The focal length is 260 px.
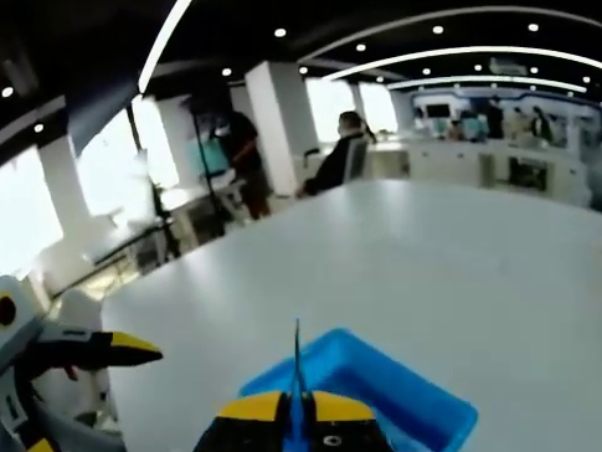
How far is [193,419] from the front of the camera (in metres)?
0.218

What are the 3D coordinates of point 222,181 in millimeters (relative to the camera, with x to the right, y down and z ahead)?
(-730, -428, 2392)

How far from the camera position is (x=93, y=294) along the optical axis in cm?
246.7

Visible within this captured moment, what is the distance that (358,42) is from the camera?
3646 mm

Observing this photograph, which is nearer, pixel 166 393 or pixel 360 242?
pixel 166 393

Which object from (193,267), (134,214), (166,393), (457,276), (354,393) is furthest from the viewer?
(134,214)

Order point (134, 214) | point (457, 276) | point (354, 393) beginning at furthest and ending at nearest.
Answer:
point (134, 214), point (457, 276), point (354, 393)

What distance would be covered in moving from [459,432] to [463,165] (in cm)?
264.1

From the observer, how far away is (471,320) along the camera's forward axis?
0.280m

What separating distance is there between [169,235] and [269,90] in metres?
3.674

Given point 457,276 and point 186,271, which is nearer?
point 457,276

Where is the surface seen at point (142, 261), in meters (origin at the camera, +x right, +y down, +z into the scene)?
(-1.398, 0.272, 2.008)

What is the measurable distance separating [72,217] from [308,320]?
4.190 metres

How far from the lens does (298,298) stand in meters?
0.421

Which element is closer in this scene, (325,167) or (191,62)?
(325,167)

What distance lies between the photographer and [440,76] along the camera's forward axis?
14.603ft

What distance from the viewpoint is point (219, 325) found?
0.387m

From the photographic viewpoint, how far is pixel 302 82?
13.456 feet

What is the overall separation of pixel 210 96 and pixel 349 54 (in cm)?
378.5

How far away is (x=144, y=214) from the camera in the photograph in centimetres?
81.8

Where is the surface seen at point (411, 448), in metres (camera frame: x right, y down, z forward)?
(0.098, 0.185, 0.149)

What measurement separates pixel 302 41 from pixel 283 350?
4.401 metres

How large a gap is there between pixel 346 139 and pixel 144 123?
334.6 cm
